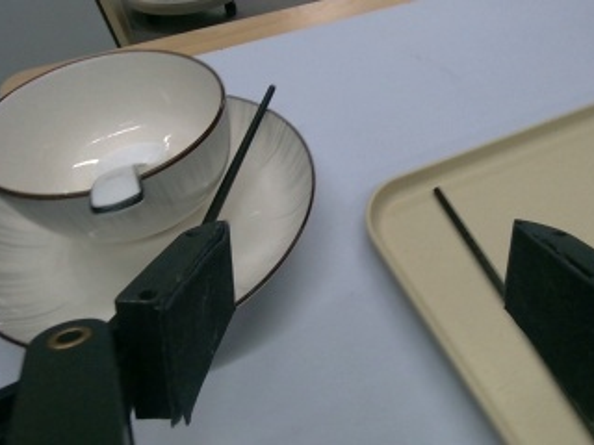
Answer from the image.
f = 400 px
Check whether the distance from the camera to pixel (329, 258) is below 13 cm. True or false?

false

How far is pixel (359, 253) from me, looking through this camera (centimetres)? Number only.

22.1

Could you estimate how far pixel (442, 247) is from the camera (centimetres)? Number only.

21.5

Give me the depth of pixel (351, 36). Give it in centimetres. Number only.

37.0

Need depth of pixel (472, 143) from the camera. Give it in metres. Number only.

0.267

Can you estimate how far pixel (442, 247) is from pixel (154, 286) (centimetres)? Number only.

17.7

